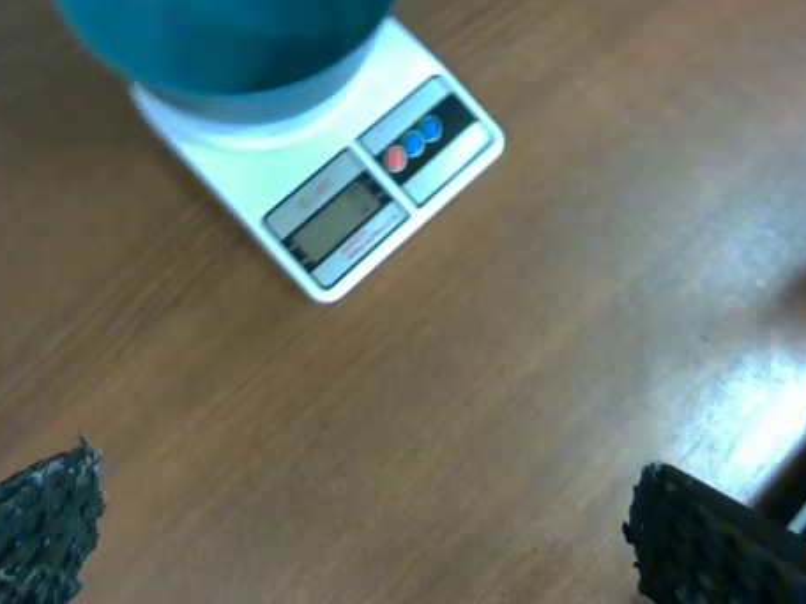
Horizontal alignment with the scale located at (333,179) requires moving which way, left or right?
Left.
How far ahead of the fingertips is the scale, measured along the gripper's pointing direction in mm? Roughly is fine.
About 256 mm.
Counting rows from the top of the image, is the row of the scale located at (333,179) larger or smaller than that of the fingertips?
Smaller.
